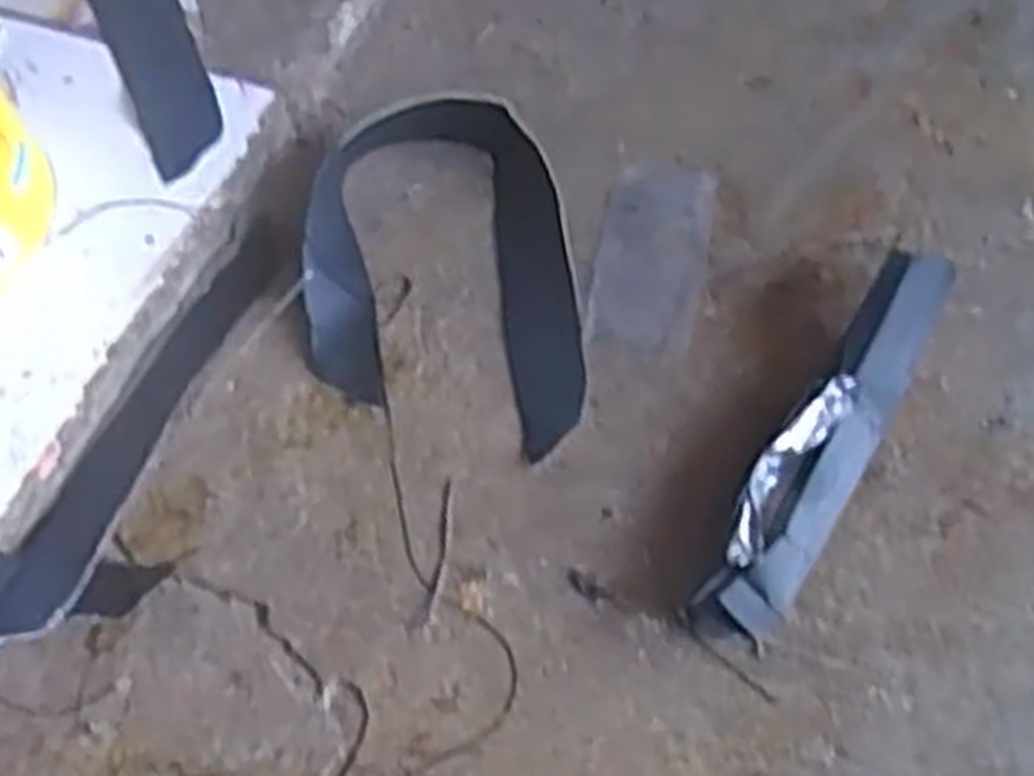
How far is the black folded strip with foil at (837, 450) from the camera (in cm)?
52.1
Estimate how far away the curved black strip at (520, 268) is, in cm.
56.0
